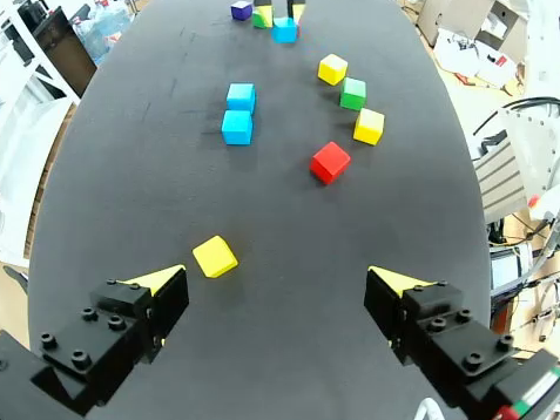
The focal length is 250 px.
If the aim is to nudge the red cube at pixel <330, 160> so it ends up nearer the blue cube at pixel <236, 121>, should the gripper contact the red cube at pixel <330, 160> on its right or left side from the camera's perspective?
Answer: right
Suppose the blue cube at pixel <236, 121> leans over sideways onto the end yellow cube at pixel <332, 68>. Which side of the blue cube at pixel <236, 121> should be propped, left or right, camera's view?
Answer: right
